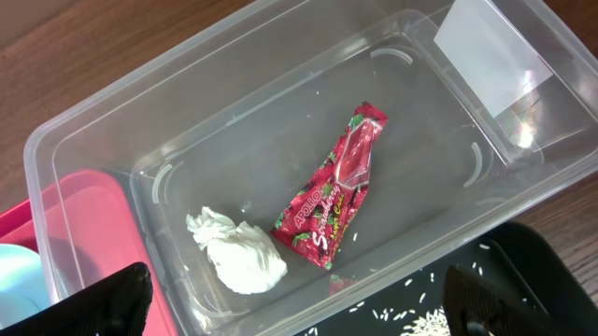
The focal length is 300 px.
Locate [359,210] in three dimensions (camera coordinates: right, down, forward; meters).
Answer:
(0.052, 0.036, 0.253)

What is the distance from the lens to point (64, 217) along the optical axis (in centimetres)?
19.2

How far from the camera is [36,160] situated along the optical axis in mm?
194

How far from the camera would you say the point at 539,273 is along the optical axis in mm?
207

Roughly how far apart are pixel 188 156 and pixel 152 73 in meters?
0.100

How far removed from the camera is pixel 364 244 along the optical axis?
246mm

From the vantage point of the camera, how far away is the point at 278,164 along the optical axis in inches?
10.70

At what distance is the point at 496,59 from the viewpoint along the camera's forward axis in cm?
20.3

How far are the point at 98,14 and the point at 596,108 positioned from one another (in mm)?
462

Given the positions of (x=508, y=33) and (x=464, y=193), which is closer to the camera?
(x=508, y=33)

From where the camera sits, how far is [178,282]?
0.255 metres

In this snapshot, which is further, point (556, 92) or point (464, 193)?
point (464, 193)

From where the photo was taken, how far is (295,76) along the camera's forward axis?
0.284 meters

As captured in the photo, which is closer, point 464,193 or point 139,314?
point 139,314

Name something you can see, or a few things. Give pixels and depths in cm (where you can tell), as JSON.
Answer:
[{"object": "clear tub", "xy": [85, 122]}, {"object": "napkin", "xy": [238, 257], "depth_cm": 21.5}, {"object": "red wrapper", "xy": [336, 188], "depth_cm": 24.5}]

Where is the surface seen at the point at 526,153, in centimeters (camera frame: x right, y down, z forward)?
(17.9, -1.0, 23.3)

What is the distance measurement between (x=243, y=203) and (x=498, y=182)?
0.692ft
